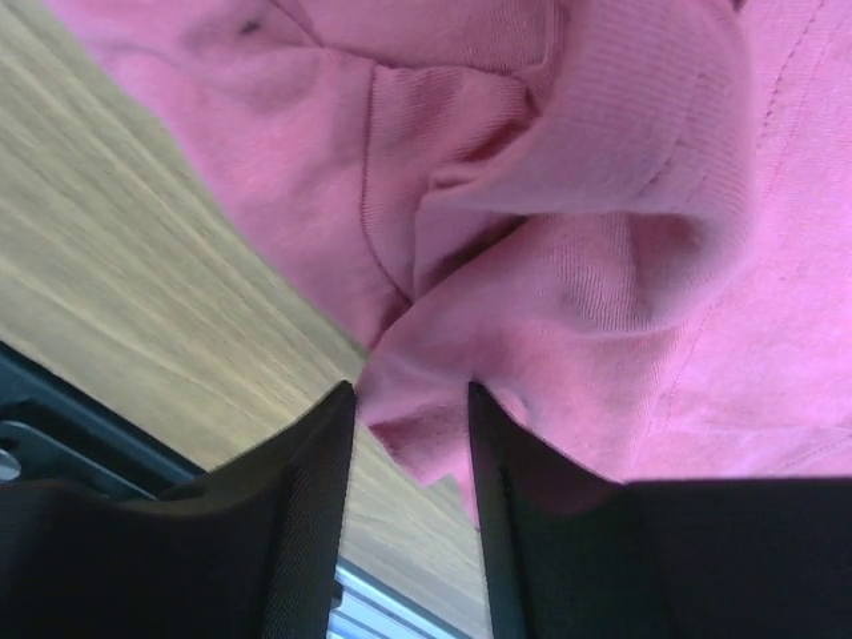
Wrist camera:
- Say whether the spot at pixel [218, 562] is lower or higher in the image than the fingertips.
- lower
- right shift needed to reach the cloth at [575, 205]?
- yep
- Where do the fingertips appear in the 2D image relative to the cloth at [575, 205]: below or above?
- below
